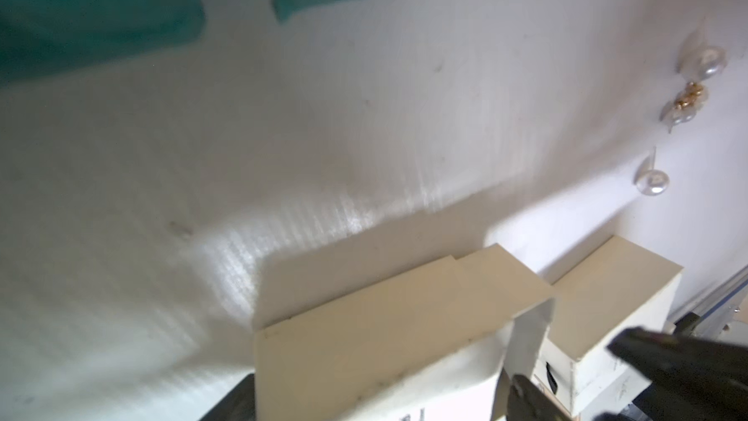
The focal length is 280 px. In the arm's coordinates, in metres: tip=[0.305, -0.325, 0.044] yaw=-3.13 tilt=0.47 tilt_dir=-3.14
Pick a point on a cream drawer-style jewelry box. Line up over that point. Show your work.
Cream drawer-style jewelry box: at (370, 349)
Where the gripper would land: (385, 387)
Gap right in the picture: about -0.005 m
Gap up in the picture: about 0.017 m
Picture right, in the arm's axes = (cos(yaw), sin(yaw)) = (cos(-3.13), sin(-3.13)) = (-1.000, -0.012)
Picture up, in the arm's axes = (-sin(yaw), cos(yaw)) = (0.012, -1.000)
Move = gap right * picture right + gap up * picture up = -0.005 * (-1.000, -0.012) + 0.017 * (0.012, -1.000) = (0.005, -0.017) m
New position = tip + move = (0.305, -0.325) + (0.005, -0.017) = (0.310, -0.342) m
Length of the move = sqrt(0.005^2 + (-0.017)^2) = 0.018 m
Already lined up (within 0.02 m)? 0.018 < 0.02, so yes
